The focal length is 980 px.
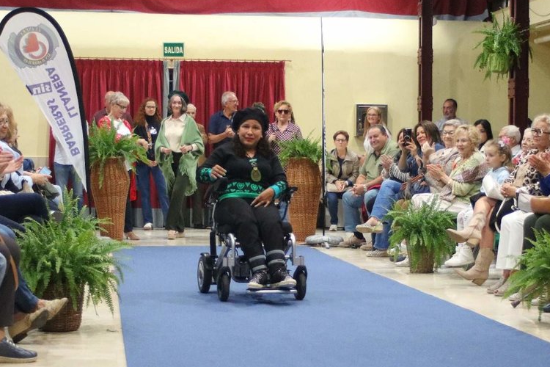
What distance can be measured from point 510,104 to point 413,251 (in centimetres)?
356

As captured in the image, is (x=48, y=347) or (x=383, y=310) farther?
(x=383, y=310)

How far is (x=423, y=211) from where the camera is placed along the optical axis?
23.3 ft

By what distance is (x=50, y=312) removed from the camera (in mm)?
4259

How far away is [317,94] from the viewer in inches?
497

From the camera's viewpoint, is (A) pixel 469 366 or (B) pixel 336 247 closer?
(A) pixel 469 366

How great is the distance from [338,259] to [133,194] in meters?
3.82

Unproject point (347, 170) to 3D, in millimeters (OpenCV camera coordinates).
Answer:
(759, -133, 10235)

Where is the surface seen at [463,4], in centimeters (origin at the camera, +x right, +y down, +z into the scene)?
(244, -231, 1278)

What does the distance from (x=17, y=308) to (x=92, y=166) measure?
4.97m

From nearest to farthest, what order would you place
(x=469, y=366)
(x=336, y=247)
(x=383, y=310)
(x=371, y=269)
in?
(x=469, y=366)
(x=383, y=310)
(x=371, y=269)
(x=336, y=247)

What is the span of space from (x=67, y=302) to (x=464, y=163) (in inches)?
143

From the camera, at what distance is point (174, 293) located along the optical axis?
619 cm

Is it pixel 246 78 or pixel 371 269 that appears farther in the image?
pixel 246 78

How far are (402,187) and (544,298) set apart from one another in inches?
140

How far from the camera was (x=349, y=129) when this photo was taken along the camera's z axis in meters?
12.7

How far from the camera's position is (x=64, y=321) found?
15.6 ft

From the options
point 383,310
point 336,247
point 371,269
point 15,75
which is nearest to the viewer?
point 383,310

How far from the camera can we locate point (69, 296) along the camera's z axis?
4.73m

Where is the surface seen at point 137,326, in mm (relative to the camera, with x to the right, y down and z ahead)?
(-692, 721, 4935)

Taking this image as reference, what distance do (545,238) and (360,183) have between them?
477 cm

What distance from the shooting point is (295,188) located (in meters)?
6.35

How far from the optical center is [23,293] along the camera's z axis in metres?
4.25
